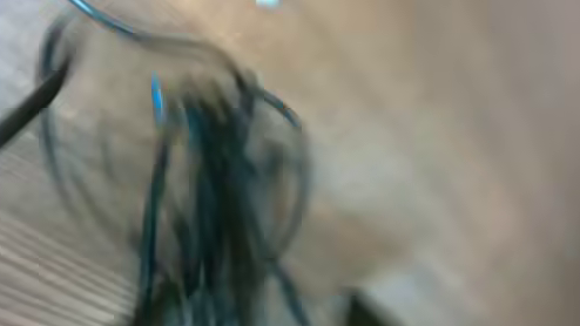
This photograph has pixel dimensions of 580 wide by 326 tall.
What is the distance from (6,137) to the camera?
0.161 m

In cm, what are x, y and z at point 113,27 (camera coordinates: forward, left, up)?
(16.8, 8.0, 6.1)

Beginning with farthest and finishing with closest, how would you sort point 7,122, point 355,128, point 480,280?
point 480,280 → point 355,128 → point 7,122

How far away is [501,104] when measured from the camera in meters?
0.306

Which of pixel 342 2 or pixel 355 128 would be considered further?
pixel 355 128

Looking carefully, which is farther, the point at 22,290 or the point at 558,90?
the point at 558,90

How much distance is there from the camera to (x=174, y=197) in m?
0.206

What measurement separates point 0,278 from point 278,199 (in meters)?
0.153

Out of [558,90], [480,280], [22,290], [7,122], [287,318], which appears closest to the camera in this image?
[7,122]

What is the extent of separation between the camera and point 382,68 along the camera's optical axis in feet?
0.799

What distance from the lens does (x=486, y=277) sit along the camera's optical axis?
375mm

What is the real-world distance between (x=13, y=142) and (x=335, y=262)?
0.210 meters

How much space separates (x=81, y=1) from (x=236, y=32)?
0.236ft

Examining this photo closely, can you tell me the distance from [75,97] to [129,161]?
3.9cm

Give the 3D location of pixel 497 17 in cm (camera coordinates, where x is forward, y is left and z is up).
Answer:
(27.5, -14.4, 10.2)

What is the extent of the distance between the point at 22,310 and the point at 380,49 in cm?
24.9

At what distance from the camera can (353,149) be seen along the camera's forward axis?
0.253 meters

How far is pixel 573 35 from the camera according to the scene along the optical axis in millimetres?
319

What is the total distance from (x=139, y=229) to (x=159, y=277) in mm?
34

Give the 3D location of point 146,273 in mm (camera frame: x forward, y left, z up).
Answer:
(211, 82, -63)

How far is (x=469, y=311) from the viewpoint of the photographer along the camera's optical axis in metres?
0.381

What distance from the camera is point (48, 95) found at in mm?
163
